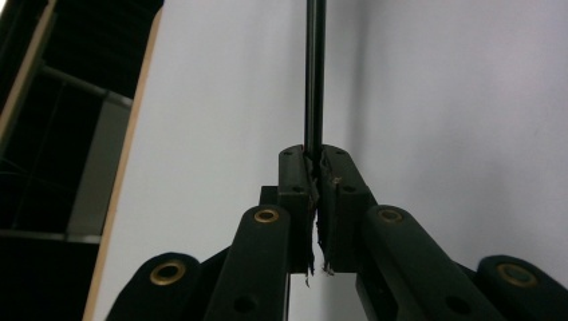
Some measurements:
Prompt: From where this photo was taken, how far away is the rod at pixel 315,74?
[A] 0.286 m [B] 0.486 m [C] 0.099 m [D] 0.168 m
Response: [C]

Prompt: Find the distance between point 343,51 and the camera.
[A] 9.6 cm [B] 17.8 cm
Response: [B]

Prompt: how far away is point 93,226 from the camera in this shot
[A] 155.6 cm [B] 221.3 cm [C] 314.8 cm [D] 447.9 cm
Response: [A]

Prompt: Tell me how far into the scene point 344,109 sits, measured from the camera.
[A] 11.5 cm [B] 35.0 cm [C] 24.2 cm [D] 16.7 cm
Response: [D]

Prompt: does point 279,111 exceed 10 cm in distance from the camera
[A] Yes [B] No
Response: [A]

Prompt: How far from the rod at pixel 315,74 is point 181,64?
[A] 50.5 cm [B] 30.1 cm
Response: [B]

